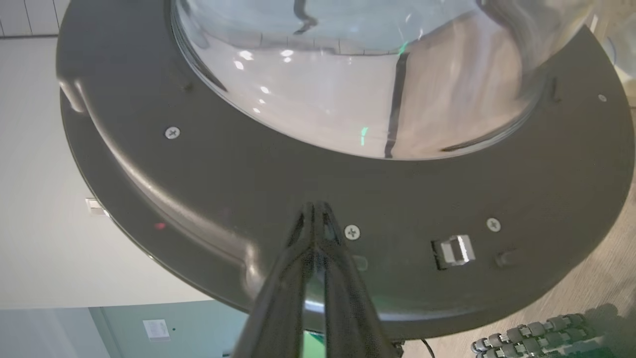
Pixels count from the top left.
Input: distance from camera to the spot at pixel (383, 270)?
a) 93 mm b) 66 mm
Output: a)
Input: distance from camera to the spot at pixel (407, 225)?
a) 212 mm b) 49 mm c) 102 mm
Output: c)
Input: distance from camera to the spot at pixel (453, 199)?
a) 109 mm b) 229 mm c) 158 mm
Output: a)
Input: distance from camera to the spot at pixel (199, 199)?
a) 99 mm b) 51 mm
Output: a)
